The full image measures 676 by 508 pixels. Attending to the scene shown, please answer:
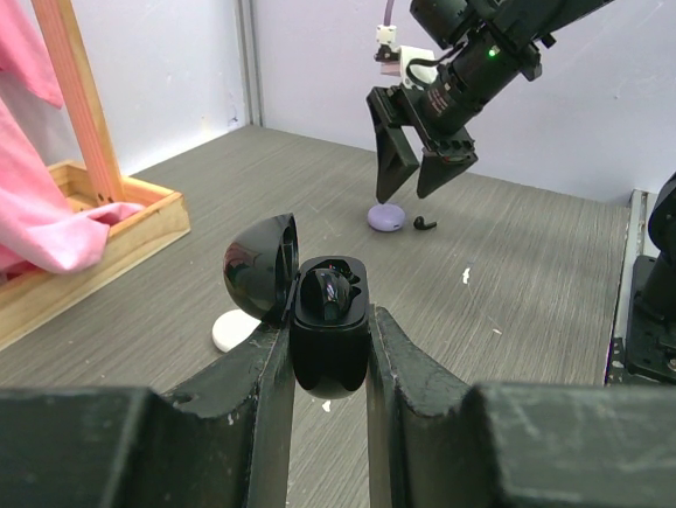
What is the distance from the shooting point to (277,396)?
3.66 inches

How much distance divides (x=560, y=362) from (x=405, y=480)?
1.314ft

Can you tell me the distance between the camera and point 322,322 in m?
0.109

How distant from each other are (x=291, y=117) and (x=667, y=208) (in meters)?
0.716

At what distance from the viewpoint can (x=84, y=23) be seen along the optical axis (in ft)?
2.098

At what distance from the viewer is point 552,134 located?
71.2cm

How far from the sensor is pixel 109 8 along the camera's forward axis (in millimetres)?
663

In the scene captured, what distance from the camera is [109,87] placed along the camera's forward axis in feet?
2.280

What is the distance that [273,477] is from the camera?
0.301 ft

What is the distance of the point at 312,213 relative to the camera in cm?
63.4

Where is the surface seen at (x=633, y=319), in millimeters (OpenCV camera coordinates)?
(288, 64, 443)

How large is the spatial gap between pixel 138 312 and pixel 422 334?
0.933 feet

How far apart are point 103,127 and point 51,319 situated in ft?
0.771

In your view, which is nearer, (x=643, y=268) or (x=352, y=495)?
(x=352, y=495)

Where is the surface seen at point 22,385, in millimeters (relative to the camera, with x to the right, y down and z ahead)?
(-268, 112, 381)

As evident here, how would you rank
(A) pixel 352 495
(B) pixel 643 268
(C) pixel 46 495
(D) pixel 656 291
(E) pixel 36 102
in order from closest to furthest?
(C) pixel 46 495
(A) pixel 352 495
(D) pixel 656 291
(B) pixel 643 268
(E) pixel 36 102

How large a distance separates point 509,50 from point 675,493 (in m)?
0.451

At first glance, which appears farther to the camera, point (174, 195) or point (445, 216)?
point (445, 216)

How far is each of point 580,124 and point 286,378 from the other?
723mm

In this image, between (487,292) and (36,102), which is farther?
(36,102)

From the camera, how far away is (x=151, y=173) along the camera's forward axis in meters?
0.744

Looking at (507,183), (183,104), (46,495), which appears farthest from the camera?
(183,104)

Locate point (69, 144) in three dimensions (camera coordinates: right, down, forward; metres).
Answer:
(-0.387, -0.158, 0.653)
